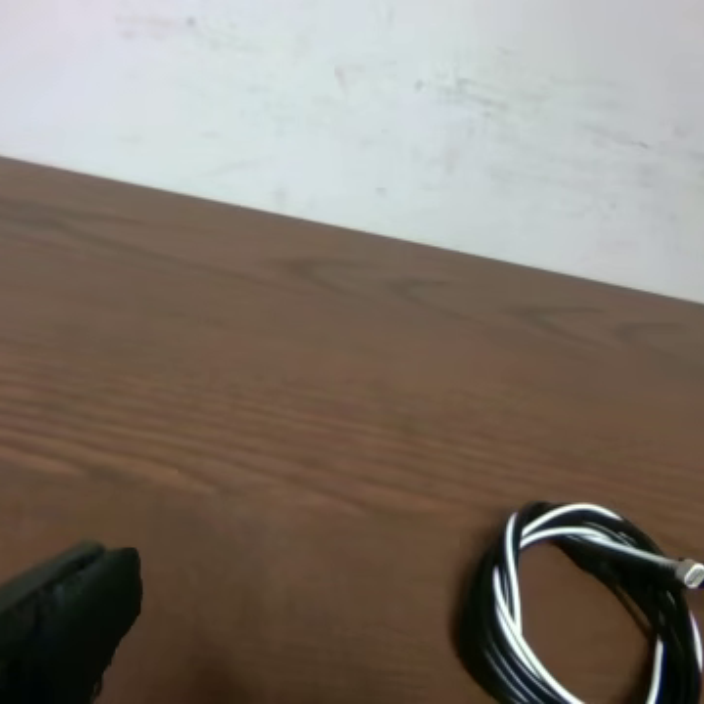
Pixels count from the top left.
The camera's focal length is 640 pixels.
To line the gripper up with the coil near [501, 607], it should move 29 mm to the right and 138 mm down.
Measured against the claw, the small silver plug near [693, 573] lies right.
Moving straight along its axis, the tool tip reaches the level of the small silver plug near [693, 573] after 151 mm.
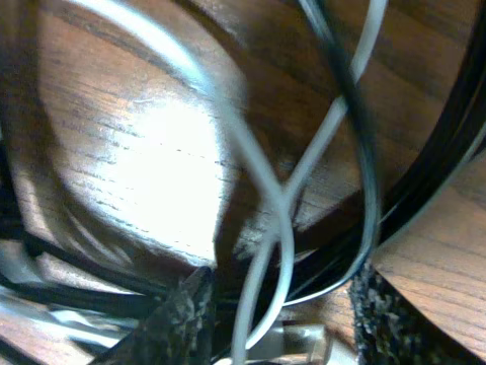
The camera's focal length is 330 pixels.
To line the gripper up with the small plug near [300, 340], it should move 8 mm to the right and 27 mm down.
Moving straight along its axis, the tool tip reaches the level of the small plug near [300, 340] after 9 mm.
